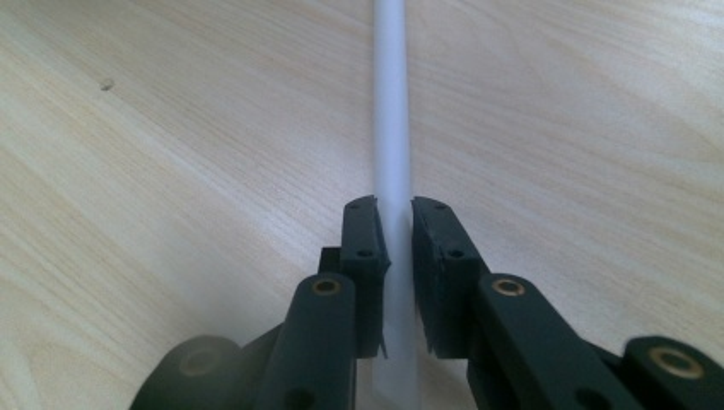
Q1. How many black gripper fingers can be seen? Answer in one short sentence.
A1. There are two black gripper fingers.

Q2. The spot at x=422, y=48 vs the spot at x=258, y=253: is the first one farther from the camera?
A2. Yes.

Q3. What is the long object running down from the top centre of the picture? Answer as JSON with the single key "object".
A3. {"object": "white rod"}

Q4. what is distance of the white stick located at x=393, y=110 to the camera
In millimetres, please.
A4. 126 millimetres.

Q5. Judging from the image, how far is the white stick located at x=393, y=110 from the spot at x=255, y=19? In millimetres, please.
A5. 83 millimetres.

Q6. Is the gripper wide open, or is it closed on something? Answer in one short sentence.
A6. The gripper is closed on something.

